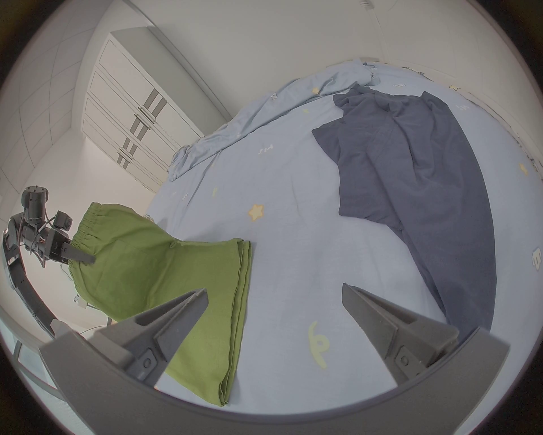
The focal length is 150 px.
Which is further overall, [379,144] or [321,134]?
[321,134]

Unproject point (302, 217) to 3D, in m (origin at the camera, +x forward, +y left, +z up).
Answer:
(0.227, -0.049, 0.001)

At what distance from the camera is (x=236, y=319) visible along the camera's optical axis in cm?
17.8

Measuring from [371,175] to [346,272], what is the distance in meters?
0.14

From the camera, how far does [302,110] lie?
0.48 metres

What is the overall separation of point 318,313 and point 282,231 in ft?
0.42

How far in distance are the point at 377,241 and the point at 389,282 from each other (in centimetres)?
5.0

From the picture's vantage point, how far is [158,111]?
942mm

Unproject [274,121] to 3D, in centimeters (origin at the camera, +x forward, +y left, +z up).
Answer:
(54.0, -1.4, 39.7)

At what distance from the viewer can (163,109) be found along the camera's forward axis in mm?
936

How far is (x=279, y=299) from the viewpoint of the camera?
175 millimetres

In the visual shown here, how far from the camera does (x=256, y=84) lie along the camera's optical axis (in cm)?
116.0

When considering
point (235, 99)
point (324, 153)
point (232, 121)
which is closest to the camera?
point (324, 153)

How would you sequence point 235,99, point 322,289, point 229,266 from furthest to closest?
point 235,99, point 229,266, point 322,289

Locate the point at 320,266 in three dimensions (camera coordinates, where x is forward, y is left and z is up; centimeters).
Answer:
(17.3, -6.2, -6.1)

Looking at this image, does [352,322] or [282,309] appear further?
[282,309]

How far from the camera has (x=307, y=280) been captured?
0.17 m

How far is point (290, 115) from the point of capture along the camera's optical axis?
1.618 ft

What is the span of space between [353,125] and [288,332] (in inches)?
15.18

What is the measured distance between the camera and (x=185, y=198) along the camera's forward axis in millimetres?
557

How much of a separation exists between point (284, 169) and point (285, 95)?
47.3cm

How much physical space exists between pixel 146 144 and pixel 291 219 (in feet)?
6.36

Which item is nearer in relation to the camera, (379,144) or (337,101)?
(379,144)
